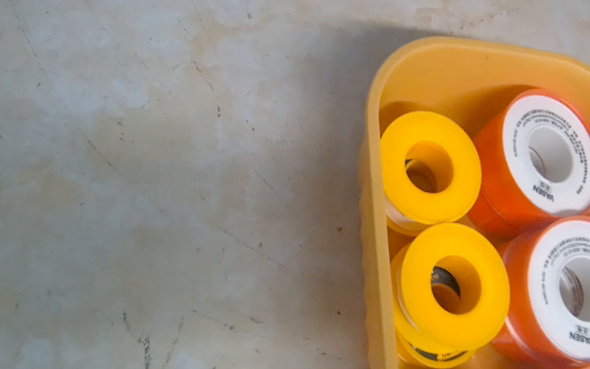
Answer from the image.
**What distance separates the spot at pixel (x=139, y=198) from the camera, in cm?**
24.6

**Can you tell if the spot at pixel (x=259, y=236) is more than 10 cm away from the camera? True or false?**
True

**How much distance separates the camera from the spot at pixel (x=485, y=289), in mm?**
191

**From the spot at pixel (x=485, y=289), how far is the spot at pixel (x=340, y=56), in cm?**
16.9

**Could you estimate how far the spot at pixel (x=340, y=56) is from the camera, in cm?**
29.0

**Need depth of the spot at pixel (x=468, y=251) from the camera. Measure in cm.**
19.7

